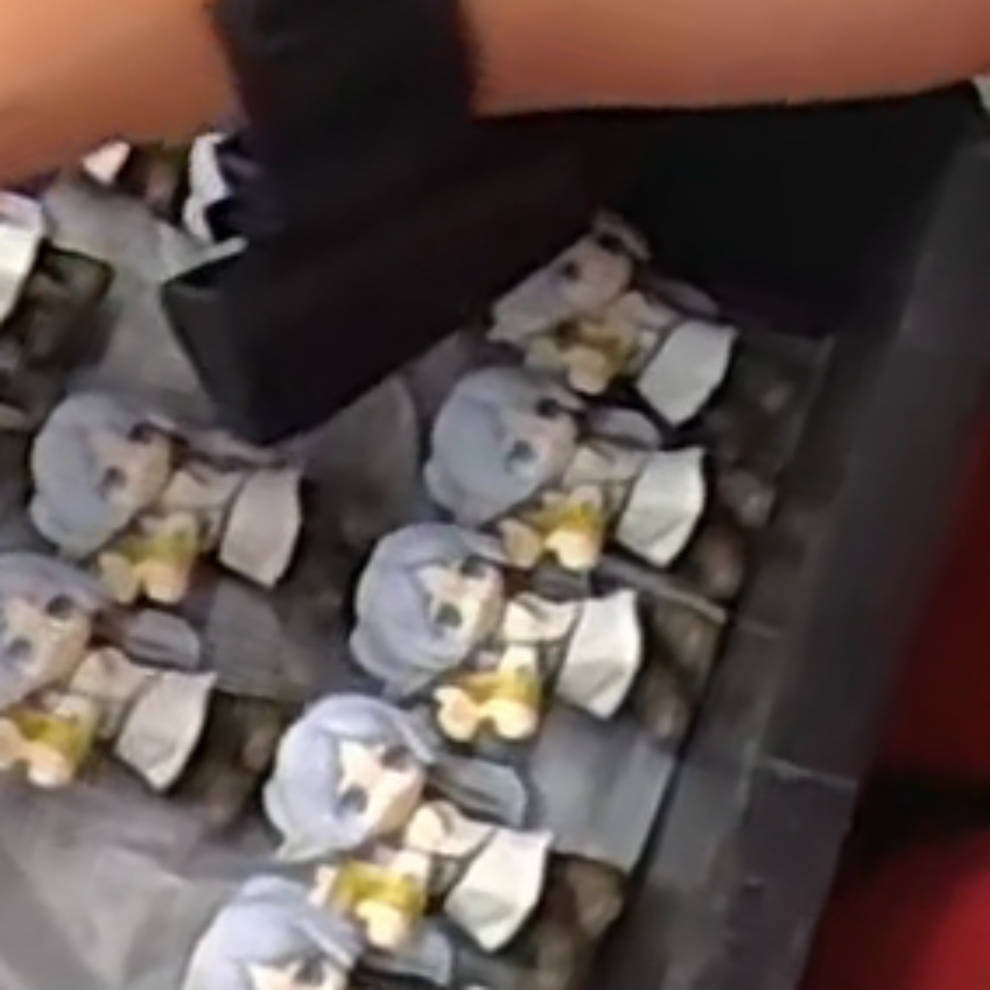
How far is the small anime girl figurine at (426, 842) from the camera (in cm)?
41.3
